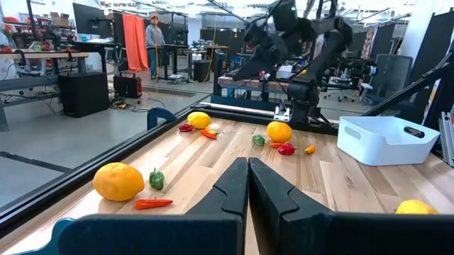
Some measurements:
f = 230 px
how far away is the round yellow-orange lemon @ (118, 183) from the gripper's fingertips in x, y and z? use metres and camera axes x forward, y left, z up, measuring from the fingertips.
0.230, 0.173, -0.062

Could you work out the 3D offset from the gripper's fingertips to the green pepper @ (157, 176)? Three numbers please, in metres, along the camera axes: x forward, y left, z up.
0.288, 0.134, -0.062

